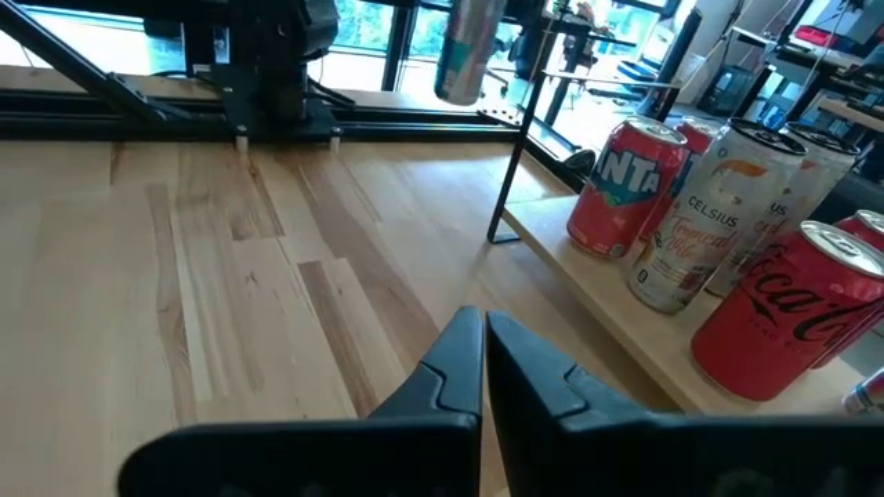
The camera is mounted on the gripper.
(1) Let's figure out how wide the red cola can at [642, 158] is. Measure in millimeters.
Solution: 59 millimeters.
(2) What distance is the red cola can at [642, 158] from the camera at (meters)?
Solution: 0.364 meters.
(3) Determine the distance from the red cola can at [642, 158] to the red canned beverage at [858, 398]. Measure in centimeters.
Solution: 24.5 centimeters.
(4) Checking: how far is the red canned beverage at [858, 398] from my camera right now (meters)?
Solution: 0.340 meters.
